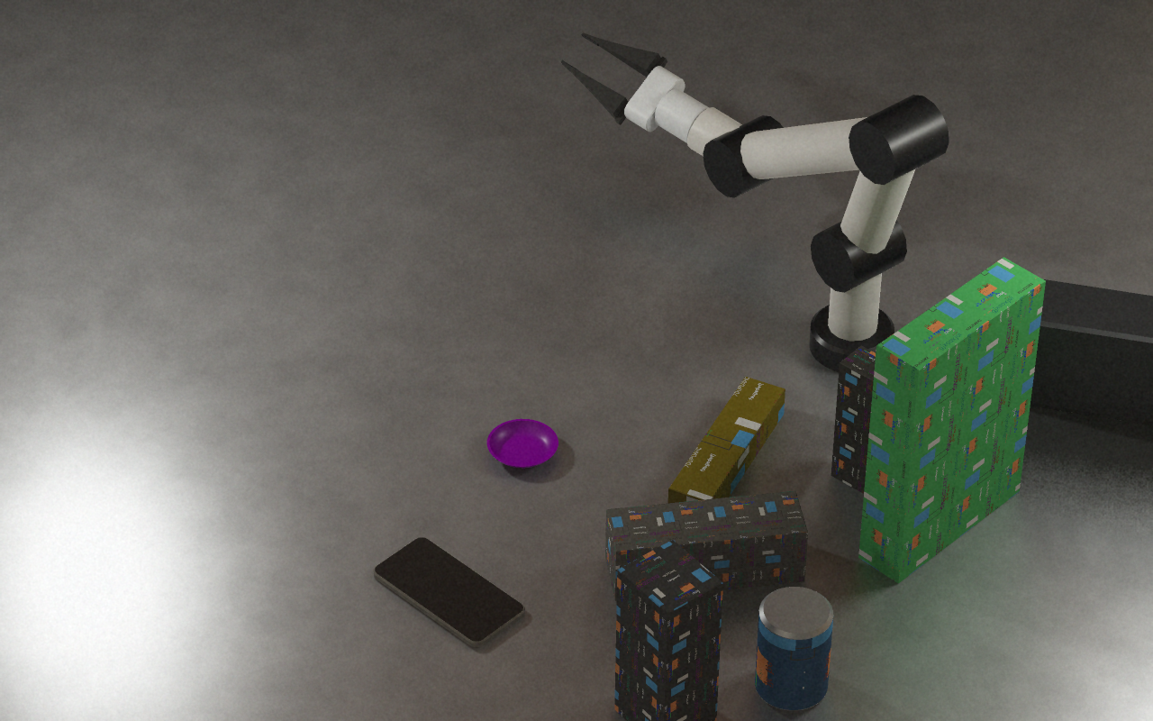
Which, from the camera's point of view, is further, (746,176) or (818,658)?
(746,176)

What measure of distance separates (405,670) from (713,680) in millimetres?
325

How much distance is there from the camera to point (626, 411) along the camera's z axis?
372.6 cm

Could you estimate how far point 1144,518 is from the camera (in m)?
3.599

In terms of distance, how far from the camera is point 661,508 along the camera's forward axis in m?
3.501

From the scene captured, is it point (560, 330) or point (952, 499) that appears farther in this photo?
point (560, 330)

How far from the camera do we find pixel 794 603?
3341 mm

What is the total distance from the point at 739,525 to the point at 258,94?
1026 millimetres

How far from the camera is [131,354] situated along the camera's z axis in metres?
3.794

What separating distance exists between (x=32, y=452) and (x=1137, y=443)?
1.211 m

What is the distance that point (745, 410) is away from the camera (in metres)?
3.670

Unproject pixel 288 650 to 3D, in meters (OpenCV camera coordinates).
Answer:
(-0.295, 0.297, 3.441)

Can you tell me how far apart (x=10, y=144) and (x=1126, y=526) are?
1443mm

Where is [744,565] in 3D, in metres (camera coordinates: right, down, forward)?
(0.175, 0.213, 3.492)

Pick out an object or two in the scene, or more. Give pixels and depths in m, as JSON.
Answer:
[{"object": "phone", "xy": [449, 591], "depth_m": 3.496}]

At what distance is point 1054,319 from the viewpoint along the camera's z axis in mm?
3833

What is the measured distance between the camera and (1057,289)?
3.874 metres

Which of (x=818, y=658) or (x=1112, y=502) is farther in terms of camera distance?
(x=1112, y=502)
